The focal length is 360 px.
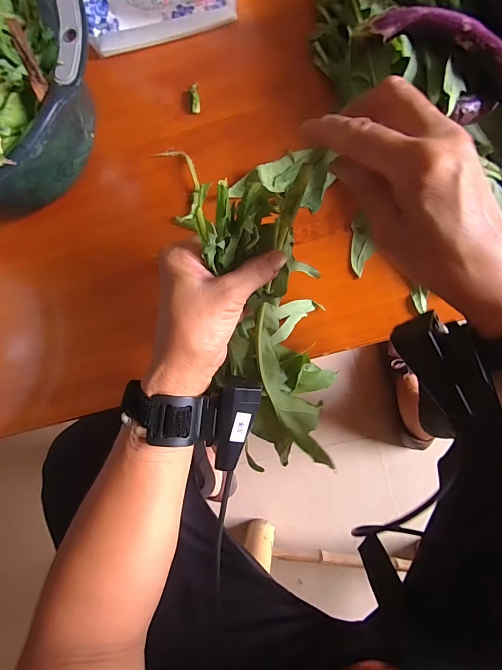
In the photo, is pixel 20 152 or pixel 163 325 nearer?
pixel 163 325

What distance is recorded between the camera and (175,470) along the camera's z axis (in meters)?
0.271

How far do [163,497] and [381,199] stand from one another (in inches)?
9.83

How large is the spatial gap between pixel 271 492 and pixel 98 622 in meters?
0.565

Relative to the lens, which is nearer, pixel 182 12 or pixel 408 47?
pixel 408 47

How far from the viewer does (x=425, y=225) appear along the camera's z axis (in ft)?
0.644

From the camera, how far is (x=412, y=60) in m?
0.306

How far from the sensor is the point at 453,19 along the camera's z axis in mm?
287

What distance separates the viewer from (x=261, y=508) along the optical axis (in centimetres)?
76.1

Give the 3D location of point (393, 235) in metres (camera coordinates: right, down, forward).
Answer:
(0.084, -0.059, 0.212)

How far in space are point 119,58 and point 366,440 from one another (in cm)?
74.8

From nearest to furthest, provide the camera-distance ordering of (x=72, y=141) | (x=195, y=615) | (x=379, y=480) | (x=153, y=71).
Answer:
(x=195, y=615) < (x=72, y=141) < (x=153, y=71) < (x=379, y=480)

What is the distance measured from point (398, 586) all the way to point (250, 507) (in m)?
0.443

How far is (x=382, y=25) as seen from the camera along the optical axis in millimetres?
306

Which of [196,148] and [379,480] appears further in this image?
[379,480]

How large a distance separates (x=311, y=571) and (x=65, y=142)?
84.5cm

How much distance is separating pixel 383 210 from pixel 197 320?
5.34 inches

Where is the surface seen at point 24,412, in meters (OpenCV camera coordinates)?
(-0.292, 0.100, 0.464)

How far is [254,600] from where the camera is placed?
35.6 cm

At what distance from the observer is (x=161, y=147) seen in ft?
1.281

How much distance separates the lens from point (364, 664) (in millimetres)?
302

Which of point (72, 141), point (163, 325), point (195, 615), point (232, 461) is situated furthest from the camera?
point (72, 141)

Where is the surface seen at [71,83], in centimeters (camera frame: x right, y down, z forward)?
(-14.8, -20.7, 29.6)
